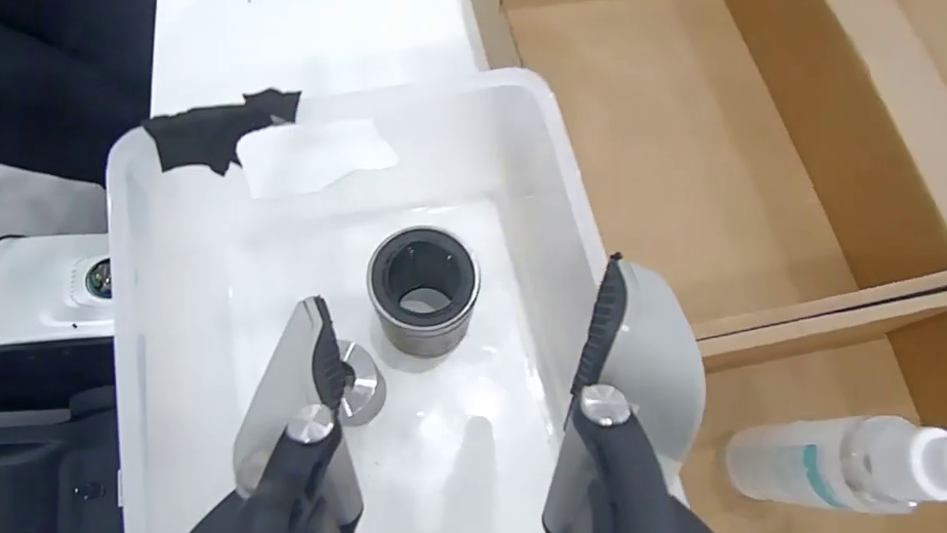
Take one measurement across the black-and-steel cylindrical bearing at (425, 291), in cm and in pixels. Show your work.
Physical span ≈ 5.1 cm
Edge pixels: (367, 273), (473, 307)
Span in the image = √((473 − 367)² + (307 − 273)²) = 111 px
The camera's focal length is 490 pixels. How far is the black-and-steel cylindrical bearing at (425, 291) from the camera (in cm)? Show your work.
Depth = focal length × physical span / span in the image = 490 × 5.1 / 111 = 22.5 cm
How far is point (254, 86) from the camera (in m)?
0.33
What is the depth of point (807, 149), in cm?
32.9
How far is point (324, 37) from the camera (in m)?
0.35
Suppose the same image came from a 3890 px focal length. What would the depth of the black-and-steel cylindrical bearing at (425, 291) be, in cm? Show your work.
Depth = focal length × physical span / span in the image = 3890 × 5.1 / 111 = 178.7 cm
